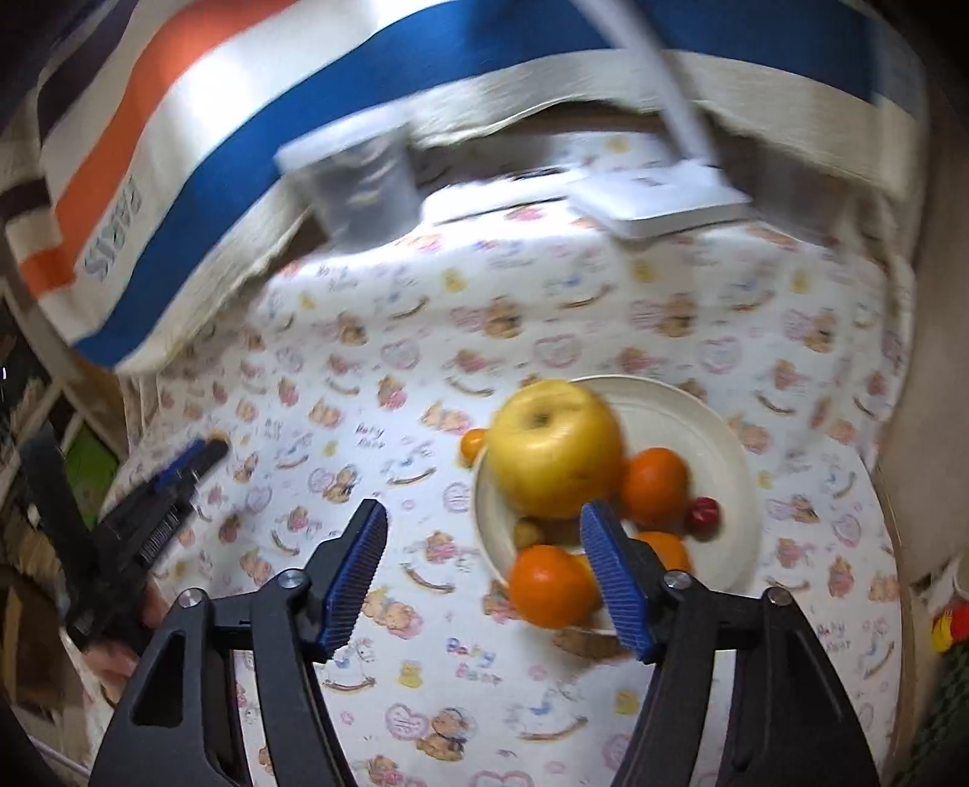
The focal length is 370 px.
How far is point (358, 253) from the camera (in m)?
0.262
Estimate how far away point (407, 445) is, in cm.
31.3
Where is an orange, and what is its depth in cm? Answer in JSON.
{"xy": [553, 591], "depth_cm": 15.3}
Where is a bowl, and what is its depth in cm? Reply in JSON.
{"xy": [658, 413], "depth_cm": 26.9}
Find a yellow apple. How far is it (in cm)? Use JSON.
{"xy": [553, 457], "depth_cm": 19.3}
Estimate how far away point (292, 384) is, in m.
0.363
